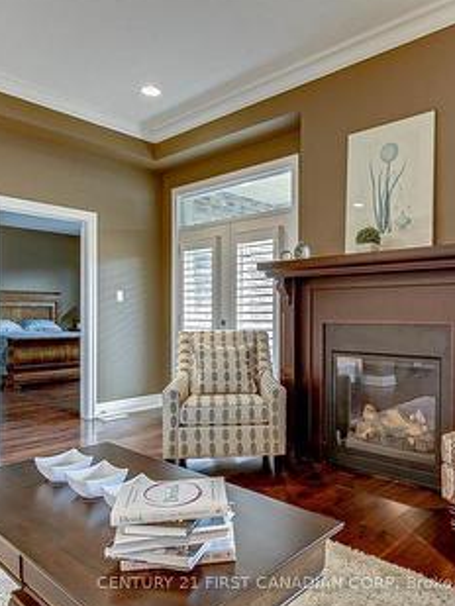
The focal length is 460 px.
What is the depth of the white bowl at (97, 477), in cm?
149.8
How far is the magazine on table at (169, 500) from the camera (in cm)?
115.2
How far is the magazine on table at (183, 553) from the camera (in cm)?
106.3
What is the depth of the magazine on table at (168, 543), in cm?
106.2
